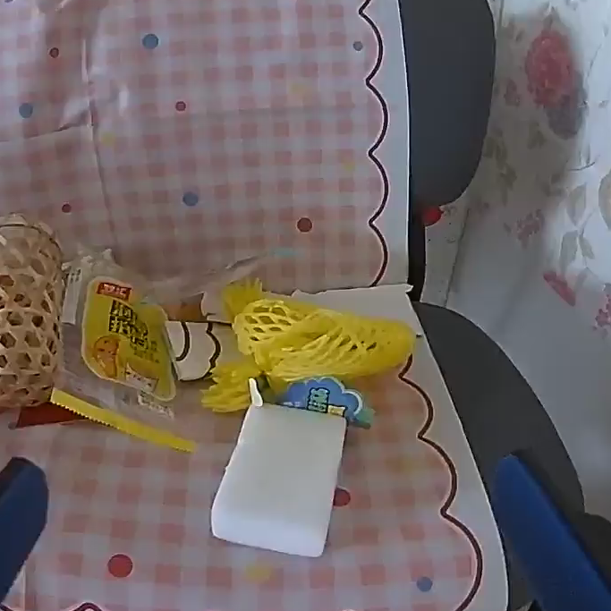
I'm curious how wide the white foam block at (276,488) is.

6.8 cm

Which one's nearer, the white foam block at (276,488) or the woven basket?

The white foam block

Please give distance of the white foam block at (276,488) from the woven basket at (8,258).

25.8 cm

